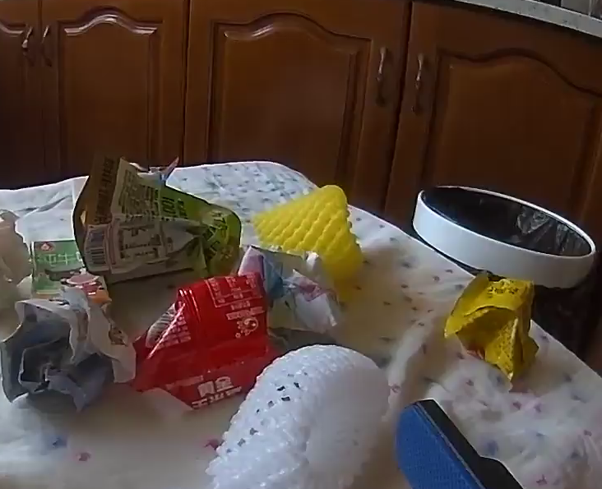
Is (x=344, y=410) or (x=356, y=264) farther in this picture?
(x=356, y=264)

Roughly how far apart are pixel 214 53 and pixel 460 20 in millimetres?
523

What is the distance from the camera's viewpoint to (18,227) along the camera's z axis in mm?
444

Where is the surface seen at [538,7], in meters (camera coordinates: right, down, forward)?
(0.447, -0.417, 0.792)

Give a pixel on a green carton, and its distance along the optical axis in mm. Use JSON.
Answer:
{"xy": [149, 225], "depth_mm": 358}

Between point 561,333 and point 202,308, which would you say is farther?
point 561,333

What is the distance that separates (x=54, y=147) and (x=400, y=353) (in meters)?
1.26

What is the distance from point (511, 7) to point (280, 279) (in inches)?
30.33

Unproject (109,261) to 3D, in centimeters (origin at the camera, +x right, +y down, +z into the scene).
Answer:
(-13.3, 1.2, 34.6)

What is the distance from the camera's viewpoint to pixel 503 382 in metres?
0.34

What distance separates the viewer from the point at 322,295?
336 mm

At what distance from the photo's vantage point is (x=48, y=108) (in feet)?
4.14

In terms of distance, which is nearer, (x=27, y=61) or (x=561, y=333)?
(x=561, y=333)

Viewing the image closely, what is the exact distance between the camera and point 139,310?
1.167ft

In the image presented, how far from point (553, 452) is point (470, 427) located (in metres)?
0.06

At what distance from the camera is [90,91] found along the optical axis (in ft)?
3.92

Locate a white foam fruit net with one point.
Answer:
(301, 431)

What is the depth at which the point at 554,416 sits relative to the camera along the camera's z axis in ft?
1.01

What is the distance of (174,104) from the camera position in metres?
1.14

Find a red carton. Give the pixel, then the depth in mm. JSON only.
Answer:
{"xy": [215, 348], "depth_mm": 287}

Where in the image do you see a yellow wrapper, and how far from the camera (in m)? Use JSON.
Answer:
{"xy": [498, 324], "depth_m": 0.352}

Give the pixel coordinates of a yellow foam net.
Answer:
(317, 225)
